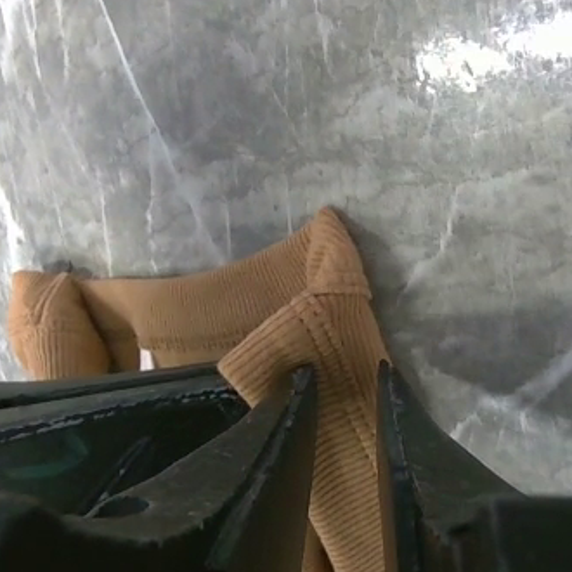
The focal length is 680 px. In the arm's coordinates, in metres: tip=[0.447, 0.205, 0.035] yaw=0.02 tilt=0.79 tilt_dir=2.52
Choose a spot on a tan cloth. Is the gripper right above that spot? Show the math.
Tan cloth: pixel (288, 307)
Spot straight below the gripper: (350, 377)
Error right in the image: about -0.015 m
Error up in the image: about 0.013 m
Image right, in the arm's axes = (cos(yaw), sin(yaw)) = (cos(0.02), sin(0.02)) = (1.000, 0.020)
Image up, in the arm's axes = (-sin(yaw), cos(yaw)) = (-0.020, 1.000)
Move = error right * image right + error up * image up = -0.015 * (1.000, 0.020) + 0.013 * (-0.020, 1.000) = (-0.015, 0.013) m
Goal = tip + move = (0.447, 0.205) + (-0.015, 0.013) = (0.432, 0.218) m
Length of the move = sqrt((-0.015)^2 + 0.013^2) = 0.01985 m
Lined up (within 0.02 m)? 0.01985 < 0.02, so yes
